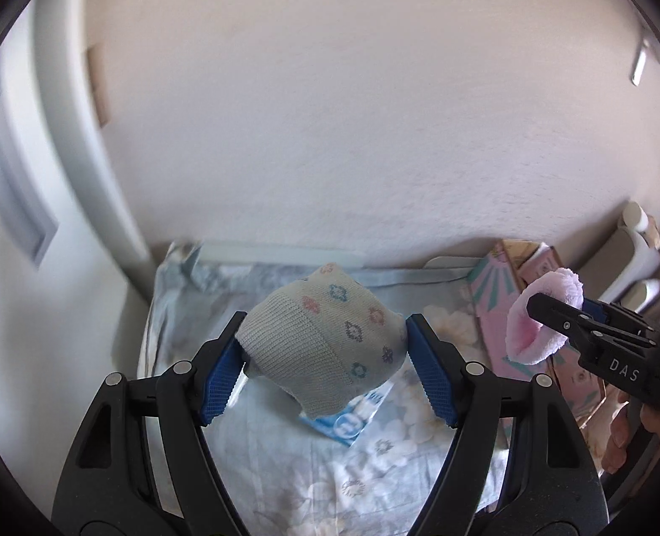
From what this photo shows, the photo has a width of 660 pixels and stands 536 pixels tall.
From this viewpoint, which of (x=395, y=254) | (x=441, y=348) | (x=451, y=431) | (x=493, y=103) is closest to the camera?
(x=441, y=348)

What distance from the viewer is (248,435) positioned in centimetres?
23.7

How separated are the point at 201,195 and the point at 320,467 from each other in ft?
1.191

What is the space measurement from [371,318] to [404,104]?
22.2 cm

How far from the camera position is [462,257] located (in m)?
0.380

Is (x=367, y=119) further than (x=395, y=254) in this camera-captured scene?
No

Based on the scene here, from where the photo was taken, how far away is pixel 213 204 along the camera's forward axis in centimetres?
31.0

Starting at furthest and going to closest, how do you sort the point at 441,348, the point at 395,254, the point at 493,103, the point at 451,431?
1. the point at 395,254
2. the point at 451,431
3. the point at 493,103
4. the point at 441,348

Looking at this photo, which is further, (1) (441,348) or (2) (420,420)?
(2) (420,420)

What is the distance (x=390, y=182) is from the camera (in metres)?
0.295

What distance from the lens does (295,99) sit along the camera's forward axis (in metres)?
0.210

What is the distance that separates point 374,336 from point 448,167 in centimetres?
25.1

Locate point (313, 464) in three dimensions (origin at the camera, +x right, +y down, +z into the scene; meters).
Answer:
(-0.019, 0.221, 0.228)

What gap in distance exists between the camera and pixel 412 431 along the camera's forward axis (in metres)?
0.262

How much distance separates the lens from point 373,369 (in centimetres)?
9.9

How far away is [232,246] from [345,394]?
32.1cm

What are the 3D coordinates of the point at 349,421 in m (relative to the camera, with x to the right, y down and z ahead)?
(0.022, 0.175, 0.254)

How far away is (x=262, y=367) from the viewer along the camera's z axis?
0.303 ft

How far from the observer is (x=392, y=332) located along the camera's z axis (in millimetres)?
108

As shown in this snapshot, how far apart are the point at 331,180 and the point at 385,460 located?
0.341m

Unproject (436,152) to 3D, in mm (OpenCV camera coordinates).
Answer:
(123, -133, 257)

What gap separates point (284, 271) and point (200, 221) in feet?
0.484
